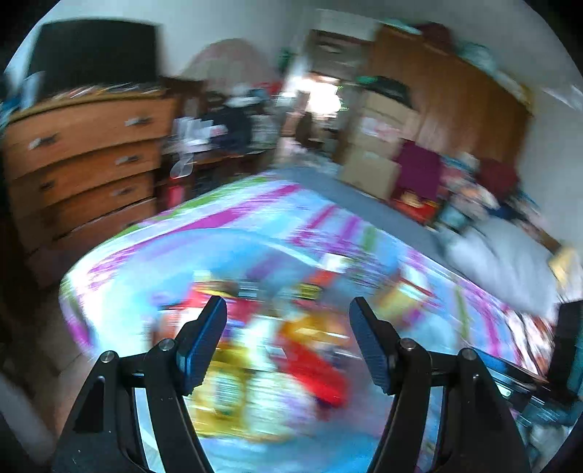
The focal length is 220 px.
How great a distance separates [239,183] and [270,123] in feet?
4.878

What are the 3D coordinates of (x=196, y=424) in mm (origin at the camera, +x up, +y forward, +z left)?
(-175, 148, 90)

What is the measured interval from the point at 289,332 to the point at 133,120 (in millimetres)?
976

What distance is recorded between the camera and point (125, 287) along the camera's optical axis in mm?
317

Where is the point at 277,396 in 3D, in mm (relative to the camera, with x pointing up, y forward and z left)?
(-171, 206, 14)

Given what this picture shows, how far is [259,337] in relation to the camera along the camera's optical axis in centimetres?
25.4

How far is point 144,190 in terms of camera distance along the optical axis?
1035mm

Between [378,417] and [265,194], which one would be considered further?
[265,194]

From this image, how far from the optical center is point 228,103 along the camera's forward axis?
1.677m

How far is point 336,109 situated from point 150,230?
4237mm

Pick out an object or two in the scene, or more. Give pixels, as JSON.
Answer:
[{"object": "dark TV", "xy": [94, 54]}]

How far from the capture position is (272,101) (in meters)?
1.988

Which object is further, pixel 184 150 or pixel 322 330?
pixel 184 150

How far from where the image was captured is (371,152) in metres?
1.667

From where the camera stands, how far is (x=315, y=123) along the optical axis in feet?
12.838

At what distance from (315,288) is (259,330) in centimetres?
10.2

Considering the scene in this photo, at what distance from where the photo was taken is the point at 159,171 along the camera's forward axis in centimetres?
126.4

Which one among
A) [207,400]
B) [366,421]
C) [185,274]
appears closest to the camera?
[207,400]
